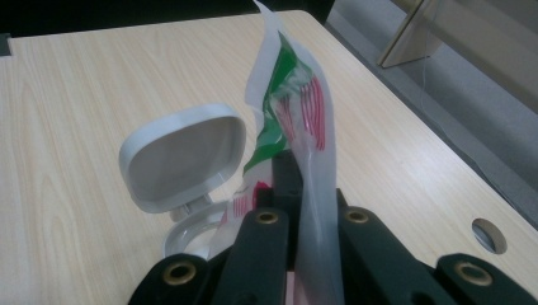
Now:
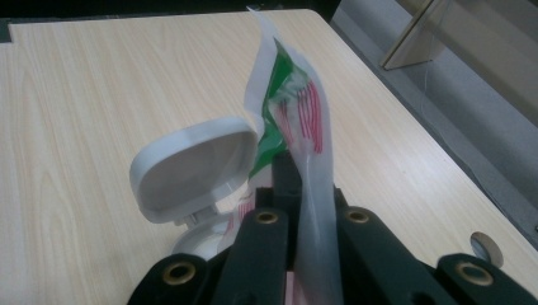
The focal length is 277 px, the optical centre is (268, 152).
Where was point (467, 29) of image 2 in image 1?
[462, 23]
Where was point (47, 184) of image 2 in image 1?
[48, 188]
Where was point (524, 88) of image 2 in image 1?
[523, 77]
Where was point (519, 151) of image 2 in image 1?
[524, 142]
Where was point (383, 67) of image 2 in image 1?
[381, 66]
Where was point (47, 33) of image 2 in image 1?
[45, 45]
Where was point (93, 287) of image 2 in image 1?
[95, 286]
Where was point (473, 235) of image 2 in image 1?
[475, 222]
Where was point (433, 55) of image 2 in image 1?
[430, 51]
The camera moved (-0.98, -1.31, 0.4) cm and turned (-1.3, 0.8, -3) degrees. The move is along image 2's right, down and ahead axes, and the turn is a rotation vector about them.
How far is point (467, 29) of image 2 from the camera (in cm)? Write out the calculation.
Same point in image 1: (462, 23)
Lens distortion: small
With the camera's turn undone = (462, 23) rotated by (1.3, -0.8, 3) degrees = (465, 27)
Parallax in x = 465 - 467 = -2 px, too small to triangulate
Estimated depth ≈ 131.0 cm
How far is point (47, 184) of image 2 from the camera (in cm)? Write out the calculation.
Same point in image 1: (48, 188)
Lens distortion: small
With the camera's turn undone = (48, 188) rotated by (1.3, -0.8, 3) degrees = (41, 170)
Parallax in y = 170 - 184 = -14 px
Pixels from centre = 170 - 152 = 18 px
Depth = (focal length · move down - pixels from centre · move ahead) / parallax = (277 · (-1.31) - 18 · 0.4) / (-14) = (-362.87 - 7.2) / (-14) = -370.07 / (-14) = 26.4 cm
